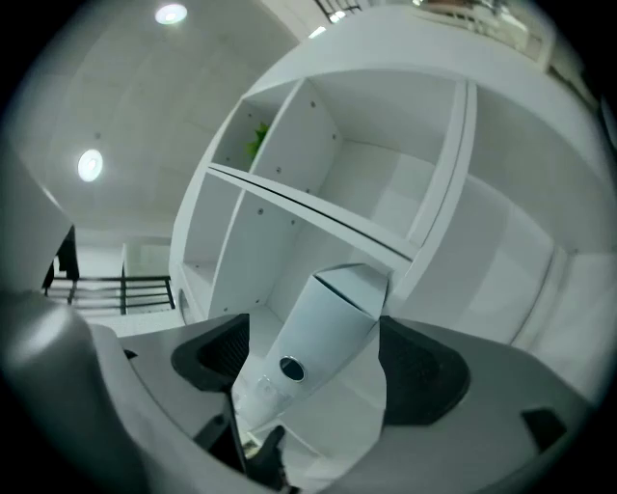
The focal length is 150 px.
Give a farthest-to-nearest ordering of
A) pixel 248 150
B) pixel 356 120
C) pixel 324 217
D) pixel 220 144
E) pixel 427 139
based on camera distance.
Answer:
pixel 220 144, pixel 248 150, pixel 356 120, pixel 427 139, pixel 324 217

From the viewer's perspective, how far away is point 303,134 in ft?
0.951

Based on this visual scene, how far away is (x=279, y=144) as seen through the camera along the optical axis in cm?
26.2

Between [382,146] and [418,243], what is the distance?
0.370 metres

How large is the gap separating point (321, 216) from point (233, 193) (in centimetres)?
50.0

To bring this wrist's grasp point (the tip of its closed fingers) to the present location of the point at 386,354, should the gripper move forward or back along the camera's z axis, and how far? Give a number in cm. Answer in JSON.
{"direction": "back", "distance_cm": 3.8}

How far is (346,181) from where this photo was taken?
0.401 metres

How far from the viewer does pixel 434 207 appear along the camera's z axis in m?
0.115

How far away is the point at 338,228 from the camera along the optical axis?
168 millimetres

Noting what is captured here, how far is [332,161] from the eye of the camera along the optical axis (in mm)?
417

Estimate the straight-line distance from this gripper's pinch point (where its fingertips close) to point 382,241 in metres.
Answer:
0.107

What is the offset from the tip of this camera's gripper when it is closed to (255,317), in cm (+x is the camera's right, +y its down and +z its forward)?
(-17.9, 19.0, 34.6)

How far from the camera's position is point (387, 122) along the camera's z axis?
24.6cm

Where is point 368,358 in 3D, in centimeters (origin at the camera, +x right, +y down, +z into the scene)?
(16.6, 31.7, 33.8)

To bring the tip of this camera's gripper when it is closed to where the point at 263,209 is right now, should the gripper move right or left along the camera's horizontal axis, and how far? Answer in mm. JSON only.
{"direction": "left", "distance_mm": 101}

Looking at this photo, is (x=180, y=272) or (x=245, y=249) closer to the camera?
(x=245, y=249)

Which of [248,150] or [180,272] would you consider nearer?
[248,150]

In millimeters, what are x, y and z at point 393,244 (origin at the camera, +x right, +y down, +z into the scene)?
(85, -3, 137)

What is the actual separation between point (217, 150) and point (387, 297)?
0.599 m

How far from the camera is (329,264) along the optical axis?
0.416m

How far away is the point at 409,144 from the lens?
0.896ft

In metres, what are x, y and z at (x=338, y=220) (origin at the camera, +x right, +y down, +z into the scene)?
(0.034, -0.032, 0.172)

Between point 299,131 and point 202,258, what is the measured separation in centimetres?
60.1

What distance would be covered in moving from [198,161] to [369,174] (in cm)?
415.1

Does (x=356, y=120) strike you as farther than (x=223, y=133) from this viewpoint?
No

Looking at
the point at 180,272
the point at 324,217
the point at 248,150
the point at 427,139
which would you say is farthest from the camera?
the point at 180,272

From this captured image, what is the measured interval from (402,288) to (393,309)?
0.023m
